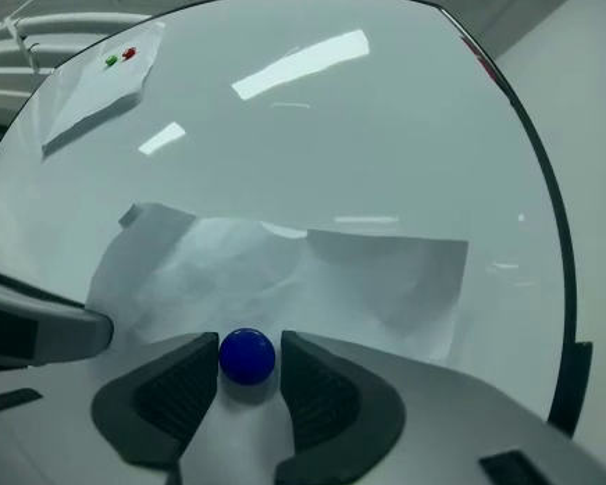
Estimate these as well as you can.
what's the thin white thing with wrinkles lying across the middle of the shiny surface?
it's a crumpled sheet of paper.
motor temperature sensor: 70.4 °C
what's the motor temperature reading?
70.4 °C
Estimate the camera's range to the point at <289, 88>. Reply in plain English.
The point at <289, 88> lies at roughly 15.9 cm from the camera.
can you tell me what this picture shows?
a gripper with dark fingertips is at a round blue object in front of a glossy white board with sheets of paper on it, one of them with small green and red pieces on it.
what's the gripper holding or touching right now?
a round blue object
Quick one: depth of the point at <72, 231>? Reply in plain English.
The z-distance from the camera to the point at <72, 231> is 11.5 cm.
Is distance camera to the point at <114, 362> smaller than 5 cm?
no
How far from the camera would you say the blue magnet seen at <249, 357> is? Reply in plain English.
The range from the camera to the blue magnet seen at <249, 357> is 9.6 cm.
